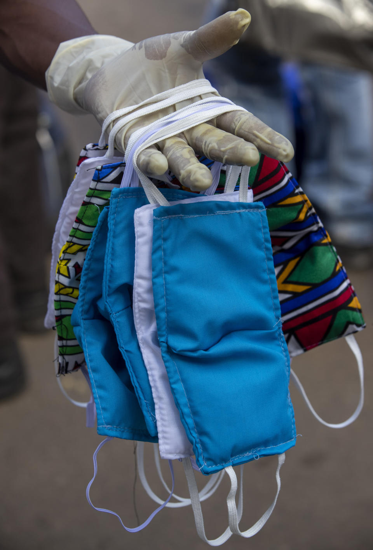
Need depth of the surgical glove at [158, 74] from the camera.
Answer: roughly 60.5 cm
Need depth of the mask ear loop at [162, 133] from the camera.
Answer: roughly 56.8 cm
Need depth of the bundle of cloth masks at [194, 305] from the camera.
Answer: roughly 56.9 cm
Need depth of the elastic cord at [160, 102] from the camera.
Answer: roughly 59.2 cm
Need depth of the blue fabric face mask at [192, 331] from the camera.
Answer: roughly 57.0 cm
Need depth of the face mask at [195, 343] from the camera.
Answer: roughly 57.1 cm
